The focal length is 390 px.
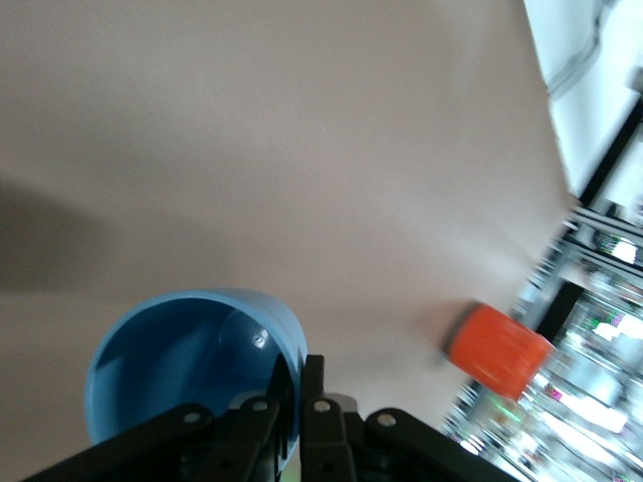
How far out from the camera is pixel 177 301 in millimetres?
171

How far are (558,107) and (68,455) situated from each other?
3.132 ft

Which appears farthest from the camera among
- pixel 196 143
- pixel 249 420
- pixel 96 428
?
pixel 196 143

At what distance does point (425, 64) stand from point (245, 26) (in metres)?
0.239

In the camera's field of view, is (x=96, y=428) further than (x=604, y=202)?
No

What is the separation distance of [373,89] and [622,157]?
1165 mm

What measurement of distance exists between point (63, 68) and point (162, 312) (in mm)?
160

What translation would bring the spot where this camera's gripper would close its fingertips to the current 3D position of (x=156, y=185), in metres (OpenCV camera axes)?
(-0.115, -0.107, 0.124)

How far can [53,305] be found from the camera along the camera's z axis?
10.78 inches

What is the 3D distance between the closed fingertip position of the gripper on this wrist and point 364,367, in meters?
0.552

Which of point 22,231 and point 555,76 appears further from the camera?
point 555,76

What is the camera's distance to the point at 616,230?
1248 mm

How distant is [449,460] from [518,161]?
0.798 m

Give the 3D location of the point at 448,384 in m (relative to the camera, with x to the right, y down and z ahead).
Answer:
(0.373, 0.417, 1.166)

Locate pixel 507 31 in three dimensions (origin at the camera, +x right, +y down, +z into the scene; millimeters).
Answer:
(253, -295, 532)

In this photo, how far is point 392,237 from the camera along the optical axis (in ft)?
1.836

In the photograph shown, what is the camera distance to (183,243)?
0.325 meters

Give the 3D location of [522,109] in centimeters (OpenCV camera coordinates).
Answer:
(35.0, -23.9, 68.2)

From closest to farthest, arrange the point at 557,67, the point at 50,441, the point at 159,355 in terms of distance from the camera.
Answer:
the point at 159,355
the point at 50,441
the point at 557,67

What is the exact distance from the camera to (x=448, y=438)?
105mm

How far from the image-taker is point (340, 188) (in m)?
0.434

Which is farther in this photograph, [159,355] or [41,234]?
[41,234]

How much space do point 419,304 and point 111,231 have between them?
58.2 cm

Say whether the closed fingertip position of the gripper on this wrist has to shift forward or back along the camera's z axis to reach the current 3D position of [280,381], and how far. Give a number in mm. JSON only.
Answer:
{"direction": "back", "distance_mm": 25}

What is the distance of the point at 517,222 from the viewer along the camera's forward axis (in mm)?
948

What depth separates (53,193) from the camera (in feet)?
0.799

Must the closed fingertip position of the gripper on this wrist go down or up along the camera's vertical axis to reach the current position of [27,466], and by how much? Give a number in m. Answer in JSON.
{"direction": "down", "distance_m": 0.118}
